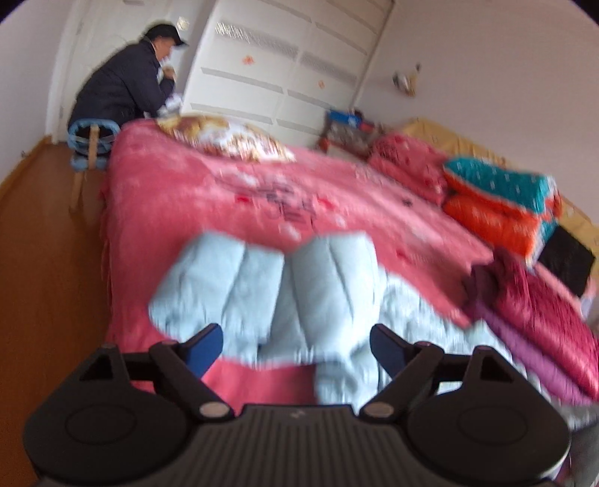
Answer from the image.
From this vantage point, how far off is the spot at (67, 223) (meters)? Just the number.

1.004

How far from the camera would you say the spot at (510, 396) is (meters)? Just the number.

0.053

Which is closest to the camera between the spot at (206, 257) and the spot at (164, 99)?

spot at (206, 257)

